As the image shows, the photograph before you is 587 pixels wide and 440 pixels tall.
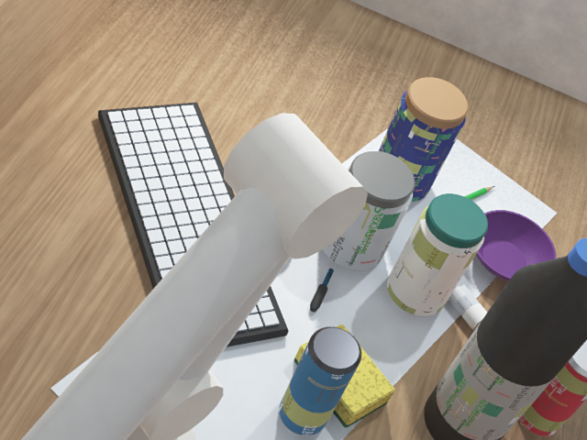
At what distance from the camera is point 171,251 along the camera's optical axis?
1103 millimetres

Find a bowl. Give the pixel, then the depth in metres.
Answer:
(513, 244), 1.255 metres

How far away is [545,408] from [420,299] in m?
0.182

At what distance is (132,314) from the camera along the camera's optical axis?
0.705 metres

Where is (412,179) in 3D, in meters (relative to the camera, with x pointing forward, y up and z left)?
(1.102, 0.046, -0.134)

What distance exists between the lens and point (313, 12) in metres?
1.470

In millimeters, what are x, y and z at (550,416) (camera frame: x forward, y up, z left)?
(1049, -211, -276)

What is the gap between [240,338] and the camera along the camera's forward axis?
3.466 ft

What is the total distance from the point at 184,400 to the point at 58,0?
1.955 ft

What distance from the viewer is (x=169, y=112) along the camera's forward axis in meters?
1.241

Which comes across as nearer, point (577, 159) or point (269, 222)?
point (269, 222)

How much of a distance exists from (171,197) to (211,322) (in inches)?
18.70

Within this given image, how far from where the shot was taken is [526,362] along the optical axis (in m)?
0.902

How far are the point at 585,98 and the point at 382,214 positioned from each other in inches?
21.87

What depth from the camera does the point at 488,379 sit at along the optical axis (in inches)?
37.15

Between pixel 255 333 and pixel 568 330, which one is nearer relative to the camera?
pixel 568 330

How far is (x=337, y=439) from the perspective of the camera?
1021 millimetres
